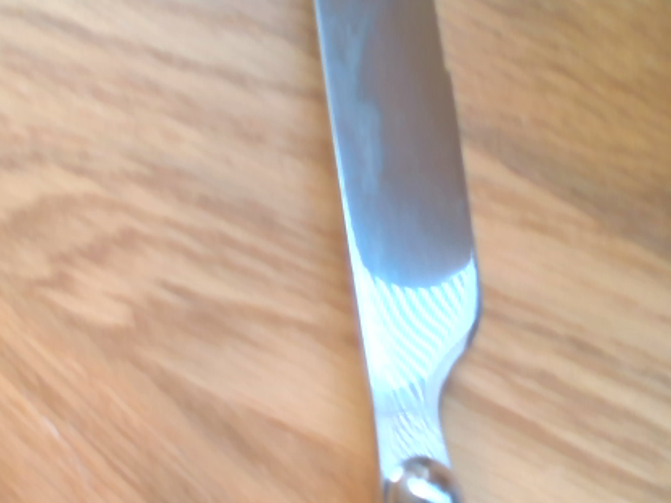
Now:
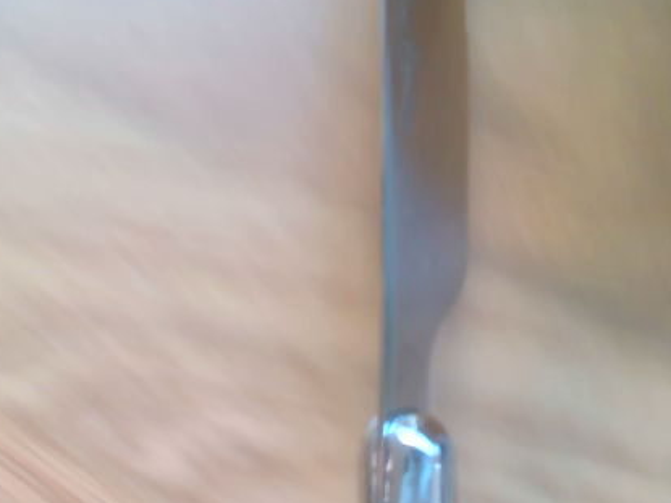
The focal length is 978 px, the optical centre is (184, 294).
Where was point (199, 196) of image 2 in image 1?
[182, 31]
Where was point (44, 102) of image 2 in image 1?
out of view
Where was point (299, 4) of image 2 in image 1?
out of view
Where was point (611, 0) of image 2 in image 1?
out of view
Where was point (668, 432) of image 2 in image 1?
[650, 343]
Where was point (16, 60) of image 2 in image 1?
out of view
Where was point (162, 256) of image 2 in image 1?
[134, 93]
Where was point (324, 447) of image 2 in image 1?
[285, 322]
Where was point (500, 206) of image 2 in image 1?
[505, 78]
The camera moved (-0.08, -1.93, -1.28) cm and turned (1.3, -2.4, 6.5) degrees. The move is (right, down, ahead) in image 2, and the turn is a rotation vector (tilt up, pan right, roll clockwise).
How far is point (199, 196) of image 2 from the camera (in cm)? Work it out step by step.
Same point in image 1: (182, 31)
Lens distortion: small
Without the rotation = (182, 31) rotated by (-1.3, 2.4, -6.5) degrees = (194, 54)
Disparity in y = 54 − 196 = -142 px
Pixels from centre = 54 − 294 = -240 px
Depth = (focal length × move down − pixels from centre × move ahead) / disparity = (978 × (-1.93) − (-240) × (-1.28)) / (-142) = (-1887.54 − 307.2) / (-142) = -2194.74 / (-142) = 15.5 cm
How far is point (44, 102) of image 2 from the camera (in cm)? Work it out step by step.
Same point in image 1: out of view, so can't triangulate
Depth by eye ≈ 15.7 cm
